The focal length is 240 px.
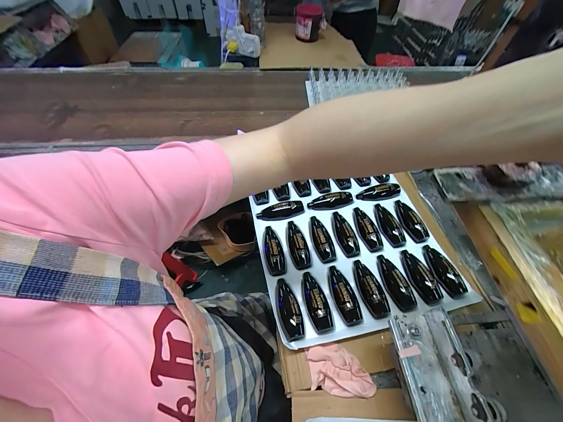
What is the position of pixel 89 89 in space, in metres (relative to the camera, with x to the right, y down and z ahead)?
(-0.788, -0.501, 0.977)

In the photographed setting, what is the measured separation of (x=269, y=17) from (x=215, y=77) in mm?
581

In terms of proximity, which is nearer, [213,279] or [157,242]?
[157,242]

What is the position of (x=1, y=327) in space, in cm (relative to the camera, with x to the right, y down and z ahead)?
(-14.7, 6.1, 12.5)

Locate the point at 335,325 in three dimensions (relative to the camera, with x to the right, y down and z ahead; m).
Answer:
(0.091, 0.191, 0.396)

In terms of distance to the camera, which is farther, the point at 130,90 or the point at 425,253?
the point at 130,90

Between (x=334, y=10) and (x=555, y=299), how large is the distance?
1604 mm

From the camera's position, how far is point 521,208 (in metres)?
0.18

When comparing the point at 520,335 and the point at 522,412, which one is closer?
the point at 522,412

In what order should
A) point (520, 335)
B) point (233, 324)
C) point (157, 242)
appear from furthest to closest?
point (233, 324) > point (520, 335) > point (157, 242)

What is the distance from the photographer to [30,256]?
0.14 metres

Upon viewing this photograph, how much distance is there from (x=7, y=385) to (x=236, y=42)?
1205 millimetres

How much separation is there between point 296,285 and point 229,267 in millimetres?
957

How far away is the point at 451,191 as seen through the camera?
178 mm

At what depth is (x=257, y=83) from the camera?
37.63 inches

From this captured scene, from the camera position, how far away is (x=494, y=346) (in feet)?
0.90

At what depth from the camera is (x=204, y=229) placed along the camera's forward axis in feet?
3.67

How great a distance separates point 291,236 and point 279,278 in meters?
0.12

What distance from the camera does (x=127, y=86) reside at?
961 millimetres

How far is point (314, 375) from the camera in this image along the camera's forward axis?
0.37 metres

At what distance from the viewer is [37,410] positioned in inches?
4.65

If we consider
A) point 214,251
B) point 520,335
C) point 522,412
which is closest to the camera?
point 522,412

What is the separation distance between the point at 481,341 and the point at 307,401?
244 millimetres
